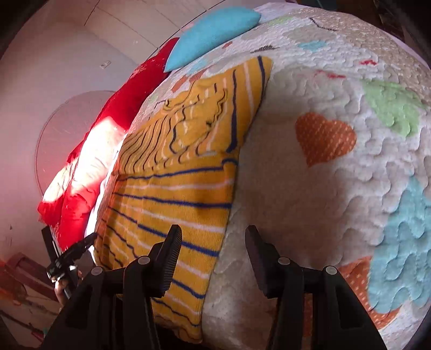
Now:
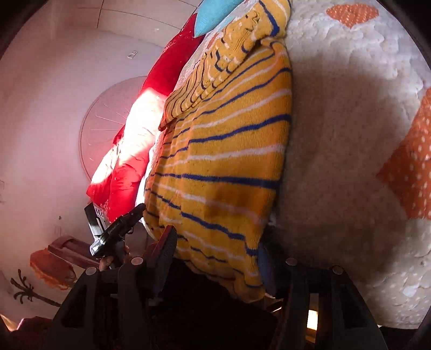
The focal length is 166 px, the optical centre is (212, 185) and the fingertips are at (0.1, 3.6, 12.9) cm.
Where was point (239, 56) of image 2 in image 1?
[192, 155]
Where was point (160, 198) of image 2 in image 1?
[113, 255]
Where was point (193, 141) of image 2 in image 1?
[142, 227]
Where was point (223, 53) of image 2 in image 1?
[179, 135]
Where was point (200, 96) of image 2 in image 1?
[152, 167]
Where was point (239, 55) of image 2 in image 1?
[191, 153]
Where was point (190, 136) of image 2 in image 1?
[140, 219]
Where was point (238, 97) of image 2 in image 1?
[183, 204]
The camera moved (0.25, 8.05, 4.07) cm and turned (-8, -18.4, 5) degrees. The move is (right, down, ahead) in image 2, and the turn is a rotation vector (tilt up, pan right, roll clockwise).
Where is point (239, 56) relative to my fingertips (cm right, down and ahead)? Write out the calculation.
Match in image 1: (192, 155)
Lens distortion: too large to triangulate
Depth by eye ≈ 15.0 cm
Right of the camera ≈ 3.2 cm
Down from the camera ≈ -15.2 cm
Offset = (right, down, depth) - fingertips = (3.2, -15.2, 15.0) - (0.1, 3.6, 12.9) = (3.1, -18.8, 2.1) cm
Between the fingers? no
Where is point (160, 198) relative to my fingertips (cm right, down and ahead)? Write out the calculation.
Match in image 1: (113, 255)
Lens distortion: too large to triangulate
Depth by eye ≈ 27.1 cm
Right of the camera ≈ -8.8 cm
Down from the camera ≈ 2.2 cm
Offset = (right, down, depth) - fingertips = (-8.8, 2.2, 27.1) - (0.1, 3.6, 12.9) = (-8.9, -1.4, 14.2) cm
Between the fingers? no
